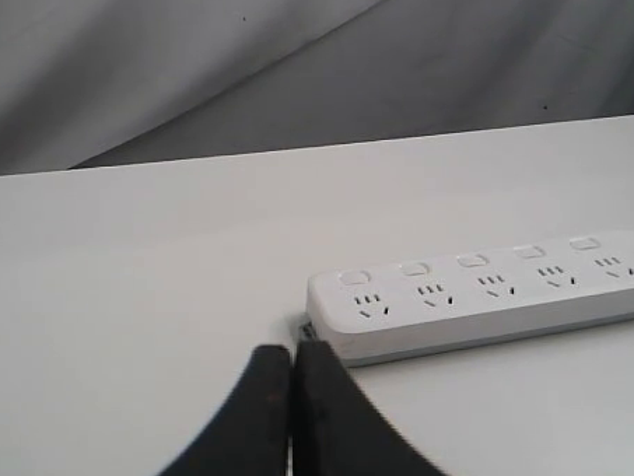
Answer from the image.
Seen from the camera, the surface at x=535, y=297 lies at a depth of 43 cm.
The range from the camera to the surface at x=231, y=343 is 45 cm.
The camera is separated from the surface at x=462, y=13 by 110 cm.
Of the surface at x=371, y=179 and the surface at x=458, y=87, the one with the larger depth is the surface at x=458, y=87.
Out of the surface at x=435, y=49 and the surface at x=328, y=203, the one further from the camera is the surface at x=435, y=49.
